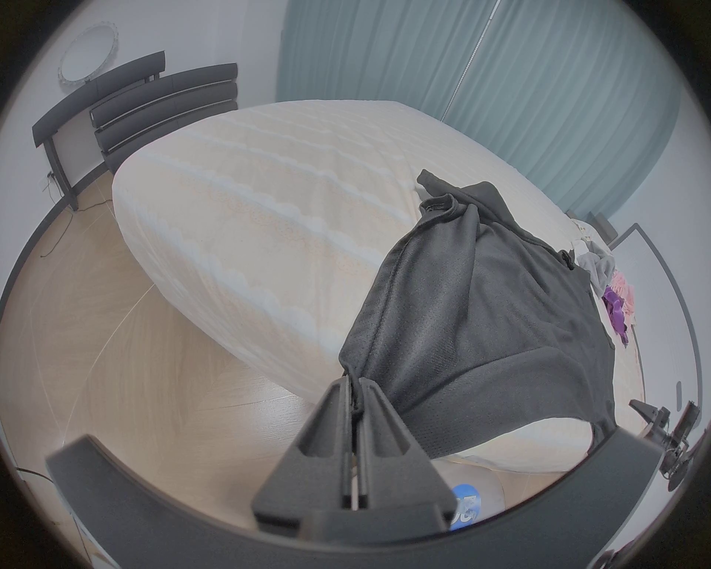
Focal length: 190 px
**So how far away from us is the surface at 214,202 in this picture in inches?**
5.8 inches.

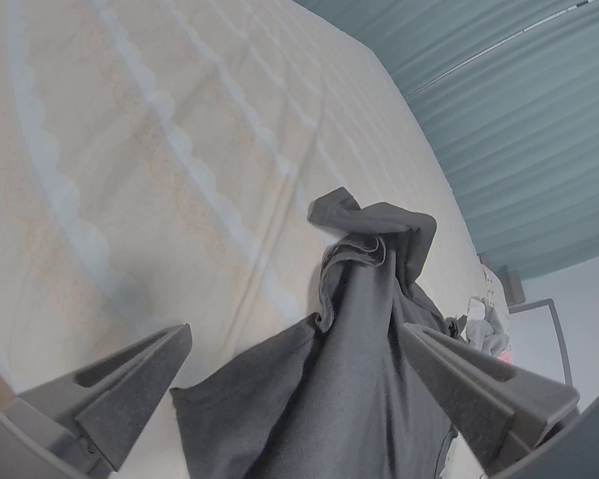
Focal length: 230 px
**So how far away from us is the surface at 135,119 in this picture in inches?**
4.2 inches.

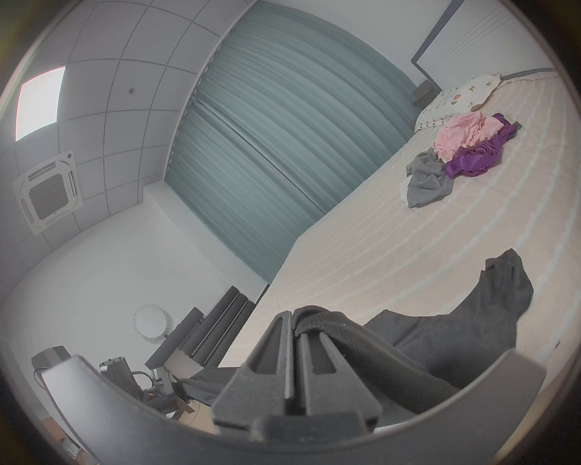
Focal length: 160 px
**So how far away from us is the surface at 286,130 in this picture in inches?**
59.3 inches.

